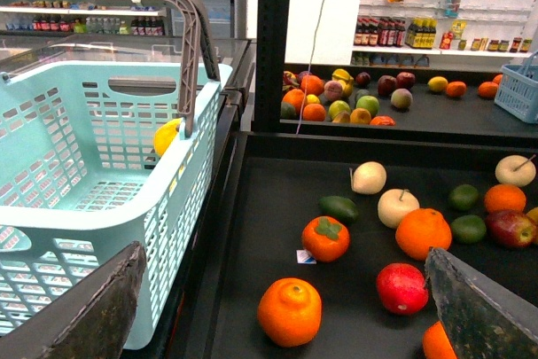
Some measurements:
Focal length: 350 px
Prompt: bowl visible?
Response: no

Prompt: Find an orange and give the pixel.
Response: x=289, y=312

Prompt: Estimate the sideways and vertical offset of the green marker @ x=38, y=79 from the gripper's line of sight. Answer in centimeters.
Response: no green marker in view

